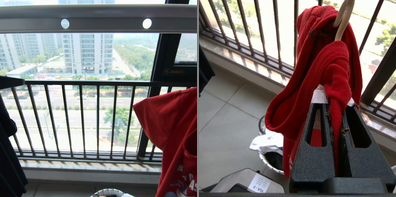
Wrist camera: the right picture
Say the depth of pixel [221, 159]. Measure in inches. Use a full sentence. Seen from the camera, pixel [221, 159] lies at a depth of 55.1 inches.
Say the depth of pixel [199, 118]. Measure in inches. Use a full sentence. Seen from the camera, pixel [199, 118] lies at a depth of 62.2 inches.
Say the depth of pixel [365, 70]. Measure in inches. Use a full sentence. Seen from the camera, pixel [365, 70] lies at a depth of 40.3 inches.
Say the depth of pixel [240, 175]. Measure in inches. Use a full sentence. Seen from the camera, pixel [240, 175] lies at a depth of 43.3 inches.
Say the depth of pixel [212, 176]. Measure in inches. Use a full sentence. Seen from the camera, pixel [212, 176] lies at a depth of 52.7 inches.
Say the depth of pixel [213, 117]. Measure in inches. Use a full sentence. Seen from the camera, pixel [213, 117] lies at a depth of 62.2 inches.
